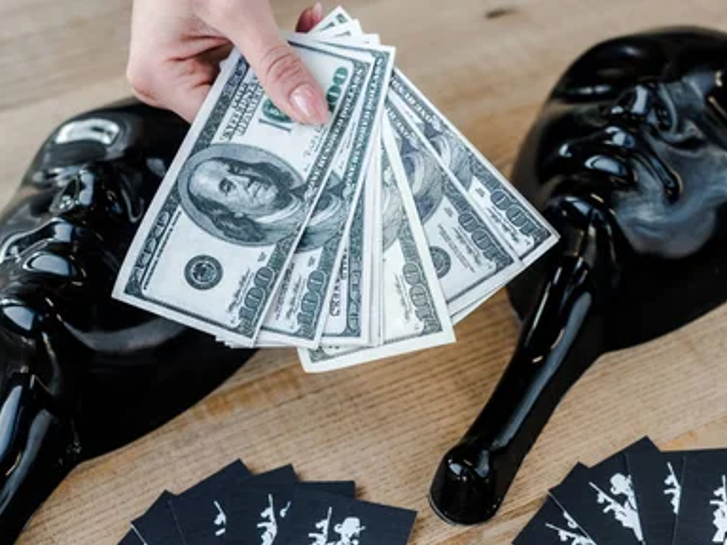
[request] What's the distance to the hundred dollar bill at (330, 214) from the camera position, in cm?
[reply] 90.2
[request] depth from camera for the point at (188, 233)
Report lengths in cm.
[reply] 88.9
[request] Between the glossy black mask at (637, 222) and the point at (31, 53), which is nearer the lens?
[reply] glossy black mask at (637, 222)
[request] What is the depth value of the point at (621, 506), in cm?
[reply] 87.2
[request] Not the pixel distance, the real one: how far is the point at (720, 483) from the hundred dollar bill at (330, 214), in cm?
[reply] 23.3
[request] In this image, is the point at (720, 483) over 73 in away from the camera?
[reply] no
